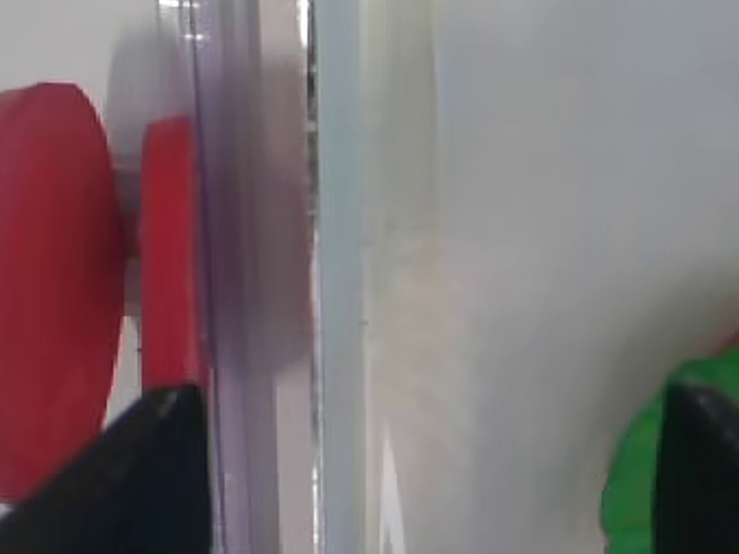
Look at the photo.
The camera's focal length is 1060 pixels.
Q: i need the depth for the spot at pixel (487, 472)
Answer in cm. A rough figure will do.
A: About 27 centimeters.
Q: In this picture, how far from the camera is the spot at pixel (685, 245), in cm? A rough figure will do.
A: About 25 centimeters.
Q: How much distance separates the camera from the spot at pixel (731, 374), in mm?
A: About 235 millimeters.
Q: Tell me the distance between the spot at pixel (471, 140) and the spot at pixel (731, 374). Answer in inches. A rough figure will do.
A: About 3 inches.
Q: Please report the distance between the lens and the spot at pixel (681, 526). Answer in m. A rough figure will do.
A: About 0.11 meters.
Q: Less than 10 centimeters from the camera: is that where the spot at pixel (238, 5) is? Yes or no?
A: No.
